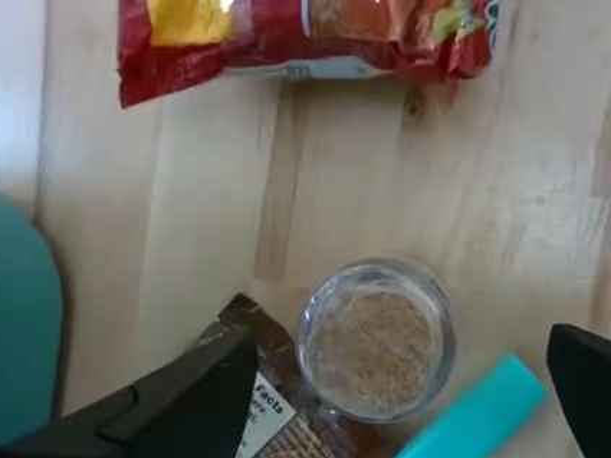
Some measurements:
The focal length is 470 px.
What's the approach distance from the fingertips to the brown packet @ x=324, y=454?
~0.030m
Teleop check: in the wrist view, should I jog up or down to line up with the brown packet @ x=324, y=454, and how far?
0.060m down
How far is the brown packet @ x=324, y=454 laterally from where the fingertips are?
0.023m left
